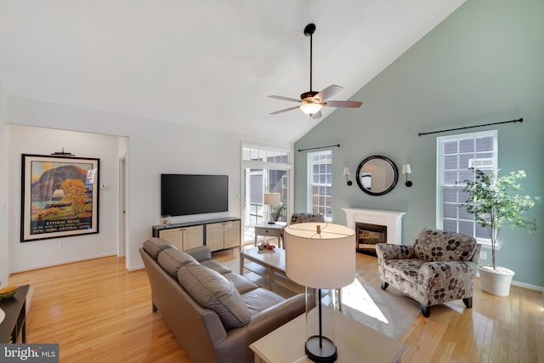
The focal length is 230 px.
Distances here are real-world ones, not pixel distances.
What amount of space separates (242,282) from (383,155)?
3.86 m

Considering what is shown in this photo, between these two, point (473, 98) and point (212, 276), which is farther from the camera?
point (473, 98)

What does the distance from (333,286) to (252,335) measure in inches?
29.3

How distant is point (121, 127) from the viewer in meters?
3.74

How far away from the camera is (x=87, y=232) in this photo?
172 inches

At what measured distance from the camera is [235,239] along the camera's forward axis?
4758 mm

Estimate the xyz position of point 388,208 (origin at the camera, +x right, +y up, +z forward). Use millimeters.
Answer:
(2382, -554, 4684)

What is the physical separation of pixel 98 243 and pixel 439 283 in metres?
5.61

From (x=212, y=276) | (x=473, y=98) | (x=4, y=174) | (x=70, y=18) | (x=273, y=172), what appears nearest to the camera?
(x=212, y=276)

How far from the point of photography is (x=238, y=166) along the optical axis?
206 inches

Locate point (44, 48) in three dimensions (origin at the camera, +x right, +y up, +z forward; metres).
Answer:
(-2.57, 1.51, 2.60)

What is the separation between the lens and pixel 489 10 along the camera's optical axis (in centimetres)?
360

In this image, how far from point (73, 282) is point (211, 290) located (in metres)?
3.30

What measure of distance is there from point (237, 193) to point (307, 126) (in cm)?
245

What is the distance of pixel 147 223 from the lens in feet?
13.2

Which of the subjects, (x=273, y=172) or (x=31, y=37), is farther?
(x=273, y=172)

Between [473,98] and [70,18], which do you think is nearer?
[70,18]

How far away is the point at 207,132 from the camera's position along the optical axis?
187 inches

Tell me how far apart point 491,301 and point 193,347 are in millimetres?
3596

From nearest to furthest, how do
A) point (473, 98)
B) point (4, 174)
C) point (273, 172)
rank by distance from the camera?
1. point (4, 174)
2. point (473, 98)
3. point (273, 172)

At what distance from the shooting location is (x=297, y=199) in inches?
251

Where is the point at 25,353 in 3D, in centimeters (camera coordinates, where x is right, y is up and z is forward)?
(-153, -107, 143)

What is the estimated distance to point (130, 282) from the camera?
3.43 meters
